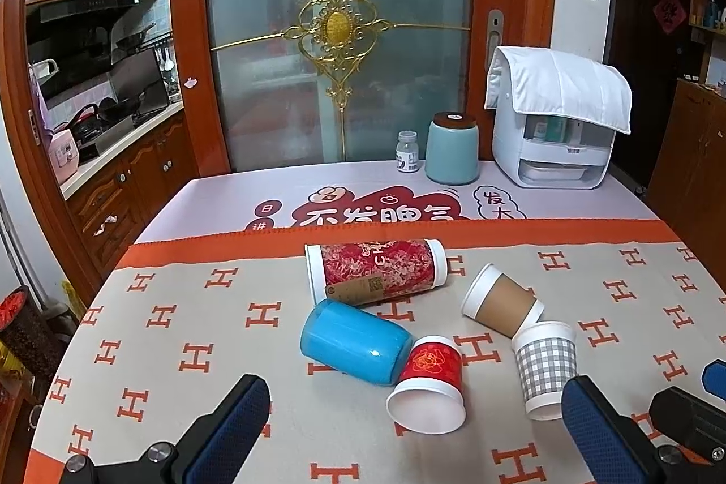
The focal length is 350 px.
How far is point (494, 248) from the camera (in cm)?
55.3
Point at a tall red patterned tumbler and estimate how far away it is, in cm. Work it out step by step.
Location: (377, 272)
Opposite edges: (309, 277), (448, 268)
Apparent size = √((448 - 309)² + (277 - 268)²) = 139 px
Real size ≈ 17.3 cm
Depth = focal length × real size / apparent size = 350 × 17.3 / 139 = 43.6 cm
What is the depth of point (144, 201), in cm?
138.7
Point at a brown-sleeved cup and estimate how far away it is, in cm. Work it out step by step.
Location: (503, 300)
Opposite edges: (487, 327), (517, 283)
Apparent size = √((517 - 487)² + (327 - 283)²) = 53 px
Real size ≈ 6.3 cm
Depth = focal length × real size / apparent size = 350 × 6.3 / 53 = 41.6 cm
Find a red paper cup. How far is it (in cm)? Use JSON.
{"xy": [429, 386], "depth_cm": 29.1}
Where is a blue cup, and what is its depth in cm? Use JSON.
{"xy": [355, 342], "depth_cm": 34.2}
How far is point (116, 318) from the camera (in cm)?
40.8
